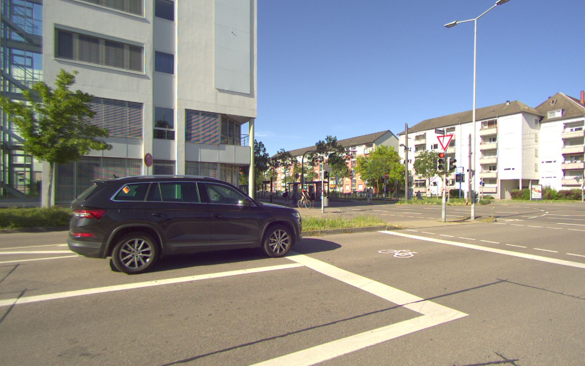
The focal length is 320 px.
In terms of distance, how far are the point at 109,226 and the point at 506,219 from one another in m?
16.6

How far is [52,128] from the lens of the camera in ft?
50.2

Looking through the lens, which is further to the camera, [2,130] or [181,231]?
[2,130]

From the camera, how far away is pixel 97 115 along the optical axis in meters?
20.0

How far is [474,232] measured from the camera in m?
10.8

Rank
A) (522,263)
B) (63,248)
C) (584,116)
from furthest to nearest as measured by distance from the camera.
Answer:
(584,116) → (63,248) → (522,263)

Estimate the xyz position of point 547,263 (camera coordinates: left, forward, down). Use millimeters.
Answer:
(-5205, 6508, 1582)

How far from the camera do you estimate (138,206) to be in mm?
5566

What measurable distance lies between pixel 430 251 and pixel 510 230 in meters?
5.96

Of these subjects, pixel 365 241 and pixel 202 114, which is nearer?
pixel 365 241

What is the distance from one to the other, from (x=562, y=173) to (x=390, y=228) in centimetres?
6493

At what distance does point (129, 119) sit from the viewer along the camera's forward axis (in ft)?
76.9

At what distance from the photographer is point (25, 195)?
21665 millimetres

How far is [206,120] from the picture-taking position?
941 inches

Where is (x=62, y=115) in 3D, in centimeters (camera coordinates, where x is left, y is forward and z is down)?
(1134, 1609, -322)

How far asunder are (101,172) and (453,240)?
19974 millimetres

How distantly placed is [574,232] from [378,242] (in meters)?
7.48

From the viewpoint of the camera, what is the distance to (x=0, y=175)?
71.9 ft

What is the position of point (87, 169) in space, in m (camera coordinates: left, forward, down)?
(12.50, 19.87, -0.78)

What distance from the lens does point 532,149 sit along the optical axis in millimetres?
59452

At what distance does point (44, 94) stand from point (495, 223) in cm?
2129

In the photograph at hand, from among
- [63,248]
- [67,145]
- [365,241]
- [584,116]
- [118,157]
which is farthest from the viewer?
[584,116]
